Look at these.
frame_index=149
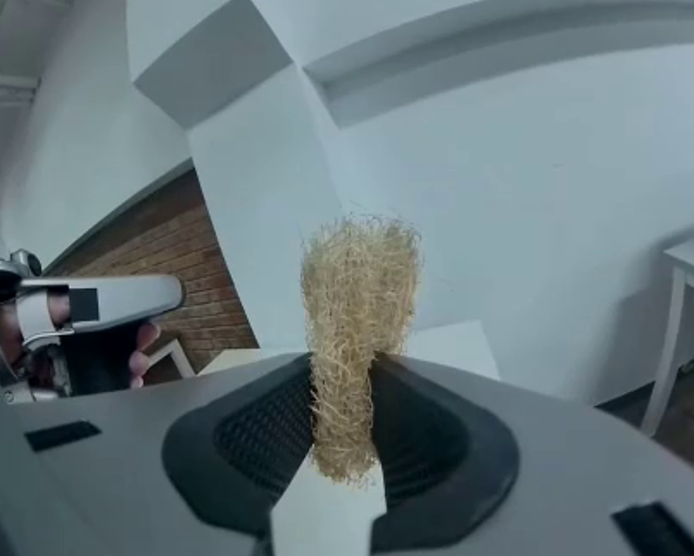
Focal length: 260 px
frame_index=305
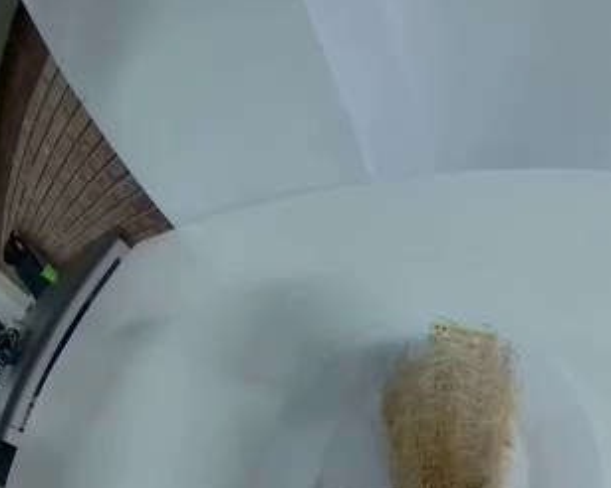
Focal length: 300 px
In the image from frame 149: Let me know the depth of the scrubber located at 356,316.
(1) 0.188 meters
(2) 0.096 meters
2
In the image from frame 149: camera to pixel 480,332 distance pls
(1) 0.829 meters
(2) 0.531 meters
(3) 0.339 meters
2
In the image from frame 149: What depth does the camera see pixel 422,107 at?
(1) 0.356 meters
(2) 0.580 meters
2
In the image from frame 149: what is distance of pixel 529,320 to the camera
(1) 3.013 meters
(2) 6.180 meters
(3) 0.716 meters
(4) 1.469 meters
3
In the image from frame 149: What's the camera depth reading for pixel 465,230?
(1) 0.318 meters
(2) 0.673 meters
2
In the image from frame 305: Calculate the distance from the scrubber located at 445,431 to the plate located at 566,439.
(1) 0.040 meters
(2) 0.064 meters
2
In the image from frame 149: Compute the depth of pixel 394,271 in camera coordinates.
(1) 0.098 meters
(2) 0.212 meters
1
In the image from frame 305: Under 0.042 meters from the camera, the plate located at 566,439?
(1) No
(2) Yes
1
